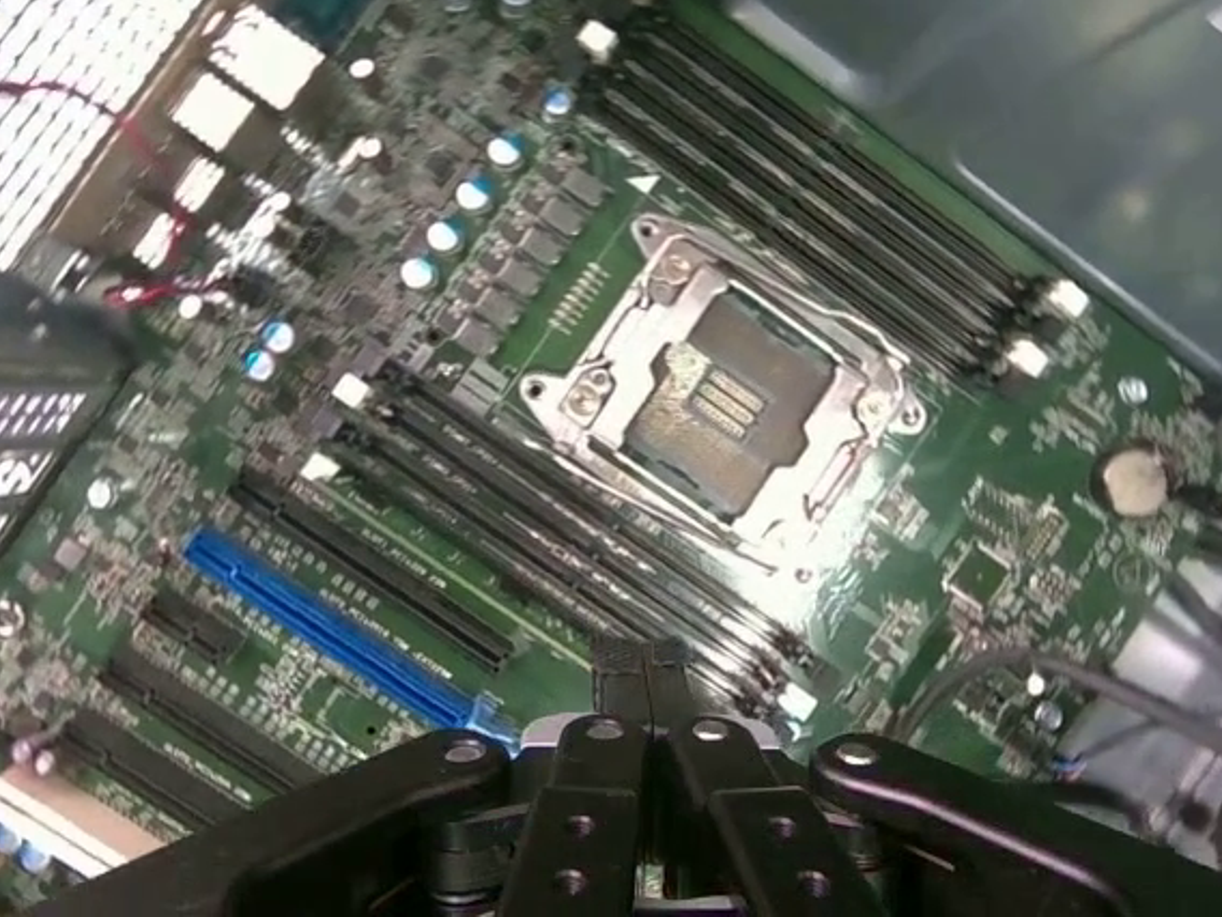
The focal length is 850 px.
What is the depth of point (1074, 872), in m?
0.079
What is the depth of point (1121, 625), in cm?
25.6
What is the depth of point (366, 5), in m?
0.239
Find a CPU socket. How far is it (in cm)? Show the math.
Pixel: (728, 401)
Edges: (604, 325), (851, 477)
Size in pixels = sqrt((851 - 604)^2 + (477 - 325)^2) = 290 px
Actual size ≈ 8.4 cm
Distance = focal length * actual size / size in pixels = 850 * 8.4 / 290 = 24.6 cm
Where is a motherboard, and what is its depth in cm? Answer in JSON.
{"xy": [594, 336], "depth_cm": 24.4}
